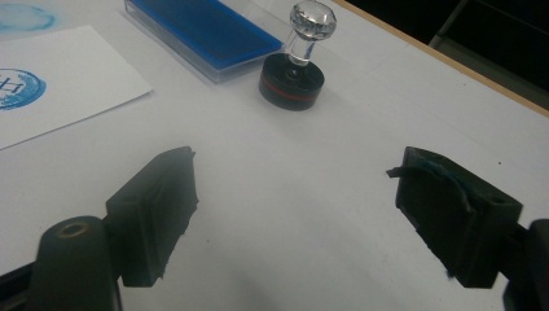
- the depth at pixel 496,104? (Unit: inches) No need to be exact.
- The depth is 14 in.
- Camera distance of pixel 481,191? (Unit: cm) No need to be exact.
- Pixel 481,191 sits about 7 cm away.
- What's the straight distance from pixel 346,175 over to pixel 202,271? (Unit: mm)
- 116 mm
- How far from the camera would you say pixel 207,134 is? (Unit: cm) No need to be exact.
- That's 19 cm.
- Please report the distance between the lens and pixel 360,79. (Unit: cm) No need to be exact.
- I'd estimate 30 cm.
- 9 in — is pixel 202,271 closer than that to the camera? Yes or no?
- yes
